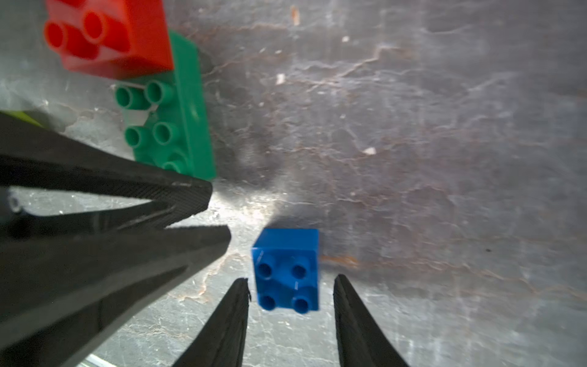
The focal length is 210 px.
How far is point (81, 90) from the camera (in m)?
0.121
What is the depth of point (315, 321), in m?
0.124
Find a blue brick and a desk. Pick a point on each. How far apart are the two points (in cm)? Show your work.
Blue brick: at (285, 269), depth: about 9.7 cm
Desk: at (413, 127), depth: about 9.2 cm
Gap in the image plane: about 8.4 cm
Depth gap = 9.7 - 9.2 = 0.5 cm
Distance = sqrt(gap in the image plane^2 + depth gap^2) = sqrt(8.4^2 + 0.5^2) = 8.4 cm
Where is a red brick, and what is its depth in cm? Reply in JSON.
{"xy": [111, 38], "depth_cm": 6.7}
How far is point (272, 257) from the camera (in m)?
0.096
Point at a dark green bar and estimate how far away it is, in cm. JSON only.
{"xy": [187, 111], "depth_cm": 9.3}
